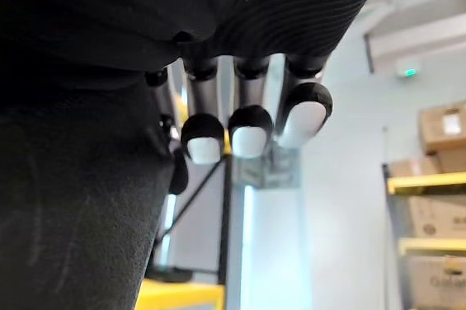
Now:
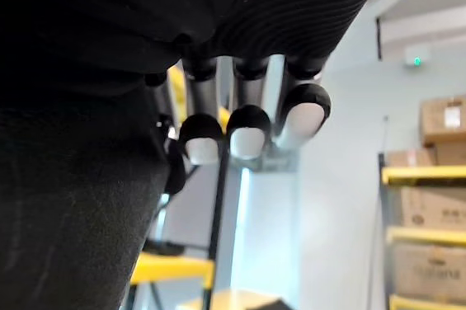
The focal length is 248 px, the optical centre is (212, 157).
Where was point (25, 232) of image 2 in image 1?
moved
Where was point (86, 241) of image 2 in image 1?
moved
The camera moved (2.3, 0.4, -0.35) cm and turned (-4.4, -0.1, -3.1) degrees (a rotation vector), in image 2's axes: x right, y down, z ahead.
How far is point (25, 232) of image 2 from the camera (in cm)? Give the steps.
In image 1: it moved, so can't triangulate
Depth ≈ 6.8 cm
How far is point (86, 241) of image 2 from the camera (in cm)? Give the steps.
In image 1: it moved, so can't triangulate
Depth ≈ 8.2 cm
